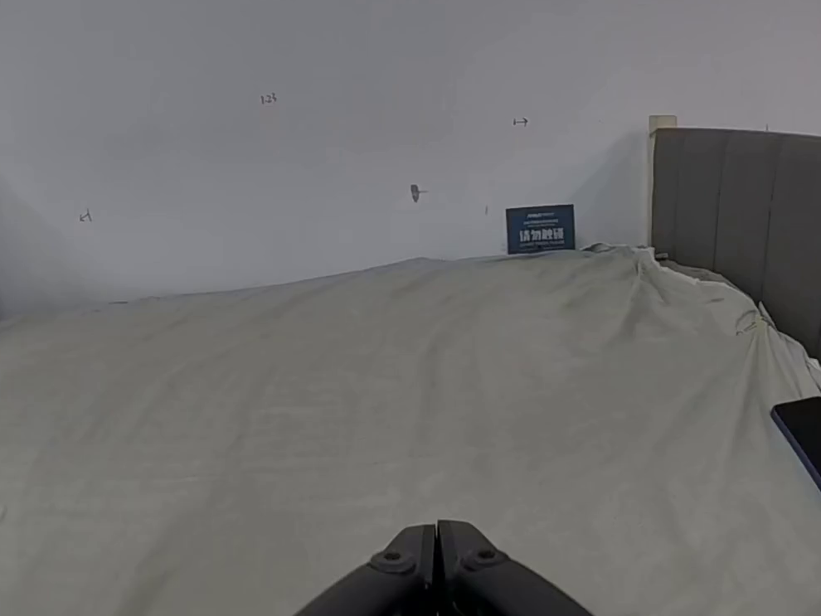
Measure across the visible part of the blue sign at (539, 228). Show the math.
Real span ≈ 17.8 cm
Opposite edges: (506, 231), (574, 226)
Span in the image = √((574 − 506)² + (231 − 226)²) = 68 px
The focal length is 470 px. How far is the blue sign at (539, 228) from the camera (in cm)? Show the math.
Distance from the camera = focal length × real span / span in the image = 470 × 17.8 / 68 = 123.0 cm
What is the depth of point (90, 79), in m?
0.950
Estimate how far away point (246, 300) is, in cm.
99.3
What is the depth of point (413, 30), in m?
0.973
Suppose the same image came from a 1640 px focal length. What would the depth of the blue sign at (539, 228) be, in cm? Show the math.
Distance from the camera = focal length × real span / span in the image = 1640 × 17.8 / 68 = 429.3 cm
